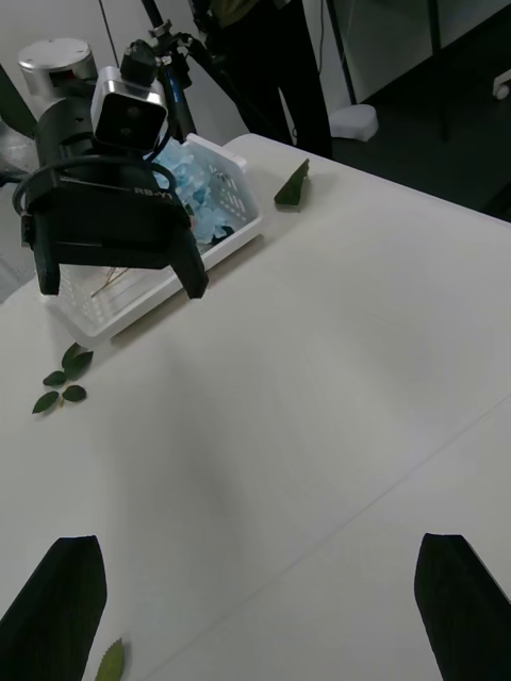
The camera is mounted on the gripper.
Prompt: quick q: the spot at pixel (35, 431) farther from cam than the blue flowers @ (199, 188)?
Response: No.

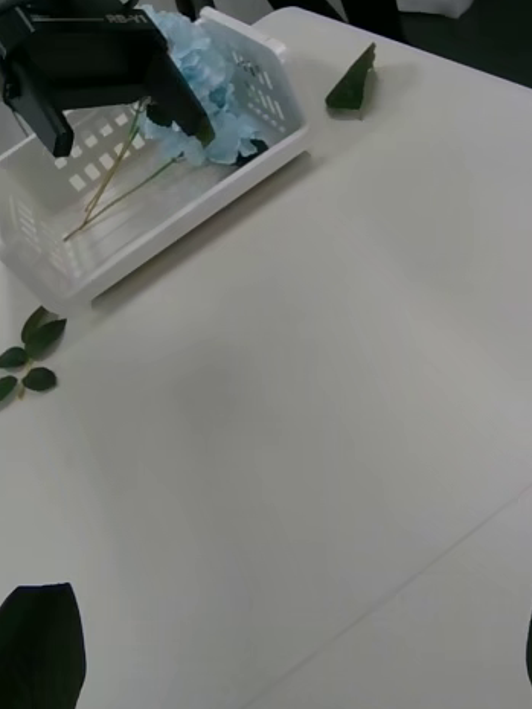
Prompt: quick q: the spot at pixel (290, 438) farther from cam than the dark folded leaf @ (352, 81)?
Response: No.

